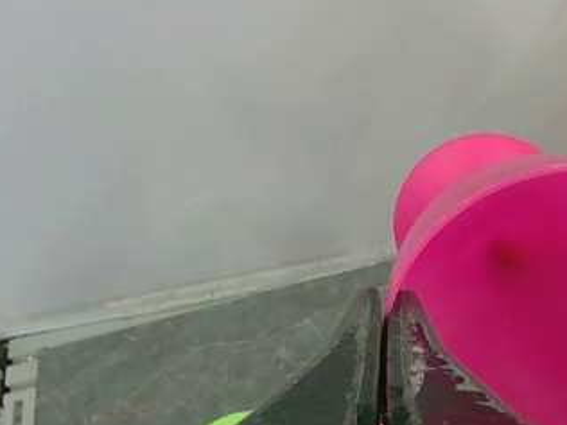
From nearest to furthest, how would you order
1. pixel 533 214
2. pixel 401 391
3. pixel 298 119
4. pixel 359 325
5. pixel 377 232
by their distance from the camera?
pixel 401 391
pixel 359 325
pixel 533 214
pixel 298 119
pixel 377 232

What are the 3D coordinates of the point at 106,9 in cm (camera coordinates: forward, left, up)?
(45.9, 10.9, 12.7)

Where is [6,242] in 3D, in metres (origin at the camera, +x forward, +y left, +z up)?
(0.636, 0.232, -0.026)

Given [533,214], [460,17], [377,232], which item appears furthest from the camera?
[377,232]

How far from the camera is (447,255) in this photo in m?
0.196

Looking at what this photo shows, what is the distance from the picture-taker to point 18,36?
1.552ft

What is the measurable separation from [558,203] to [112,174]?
457 mm

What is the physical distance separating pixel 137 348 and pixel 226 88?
0.299 m

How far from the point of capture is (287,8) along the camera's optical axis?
464mm

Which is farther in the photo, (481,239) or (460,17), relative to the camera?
(460,17)

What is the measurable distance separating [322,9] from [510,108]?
0.184 metres

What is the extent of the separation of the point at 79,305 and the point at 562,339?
60.7 centimetres

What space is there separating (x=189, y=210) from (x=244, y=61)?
16.9 centimetres

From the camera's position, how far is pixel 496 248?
197 millimetres

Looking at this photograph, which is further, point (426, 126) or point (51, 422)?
point (51, 422)

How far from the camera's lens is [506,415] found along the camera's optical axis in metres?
0.080

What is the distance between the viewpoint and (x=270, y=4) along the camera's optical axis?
461 millimetres

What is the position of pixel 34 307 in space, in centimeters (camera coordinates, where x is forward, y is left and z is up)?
(71.9, 23.6, -9.2)

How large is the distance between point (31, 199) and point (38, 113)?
9.8cm

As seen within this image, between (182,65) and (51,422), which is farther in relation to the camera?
(51,422)

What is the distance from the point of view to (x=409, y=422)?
3.14 inches

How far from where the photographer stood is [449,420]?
0.079 m

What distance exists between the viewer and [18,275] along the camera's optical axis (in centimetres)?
67.4
